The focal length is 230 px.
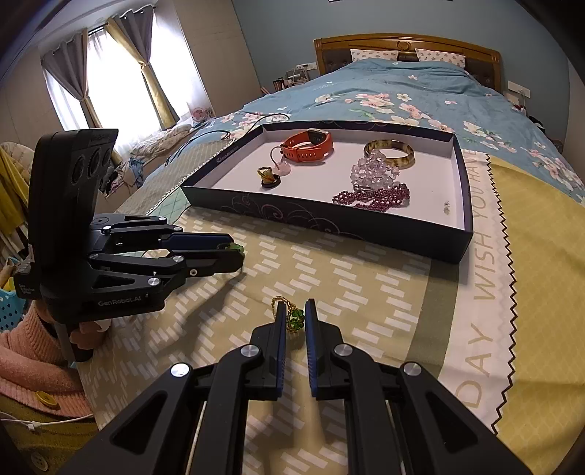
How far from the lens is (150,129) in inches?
72.18

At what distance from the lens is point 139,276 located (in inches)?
4.11

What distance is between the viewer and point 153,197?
33.3 centimetres

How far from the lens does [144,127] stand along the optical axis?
176.6cm

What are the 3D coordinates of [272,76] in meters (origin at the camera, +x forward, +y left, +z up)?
(2.146, 0.263, 2.185)

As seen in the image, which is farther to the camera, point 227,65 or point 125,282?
point 227,65

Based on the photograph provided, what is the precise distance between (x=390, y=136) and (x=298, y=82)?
241.7 centimetres

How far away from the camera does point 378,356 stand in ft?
0.356

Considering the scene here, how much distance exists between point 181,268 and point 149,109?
2.696 m

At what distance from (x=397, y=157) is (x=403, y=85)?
100.7 centimetres

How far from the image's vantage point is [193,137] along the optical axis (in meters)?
0.924

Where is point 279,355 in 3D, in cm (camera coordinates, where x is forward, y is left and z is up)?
(8.0, 0.5, -3.9)

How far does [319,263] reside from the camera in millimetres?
161

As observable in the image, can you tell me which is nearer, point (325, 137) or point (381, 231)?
point (381, 231)

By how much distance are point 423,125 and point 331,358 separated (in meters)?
0.606

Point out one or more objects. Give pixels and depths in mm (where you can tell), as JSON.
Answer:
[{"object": "clear bead bracelet", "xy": [373, 171]}, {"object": "black ring", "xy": [272, 184]}, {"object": "purple bead bracelet", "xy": [373, 197]}, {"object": "dark blue tray", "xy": [329, 219], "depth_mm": 165}, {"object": "brown bangle", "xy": [388, 153]}, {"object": "orange watch", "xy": [308, 145]}]

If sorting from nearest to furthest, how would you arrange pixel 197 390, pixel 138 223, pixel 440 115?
pixel 197 390, pixel 138 223, pixel 440 115

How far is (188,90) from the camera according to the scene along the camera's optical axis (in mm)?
1875
